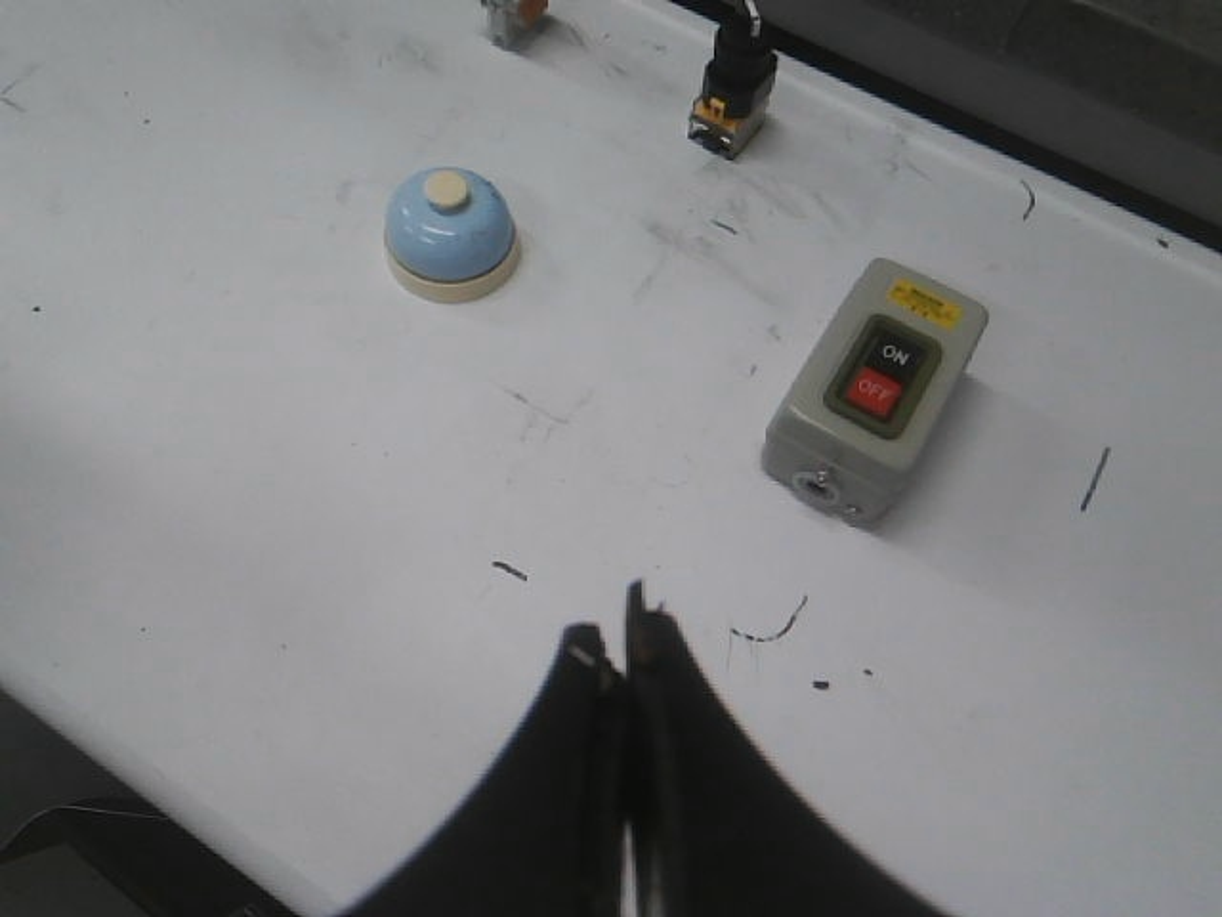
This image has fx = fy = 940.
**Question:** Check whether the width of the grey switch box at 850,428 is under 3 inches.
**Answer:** yes

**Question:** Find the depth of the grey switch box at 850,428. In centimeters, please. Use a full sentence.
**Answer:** In this image, the depth of the grey switch box at 850,428 is roughly 36.2 centimeters.

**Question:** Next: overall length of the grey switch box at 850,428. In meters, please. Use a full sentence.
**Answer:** From one end to the other, the grey switch box at 850,428 is roughly 0.107 meters.

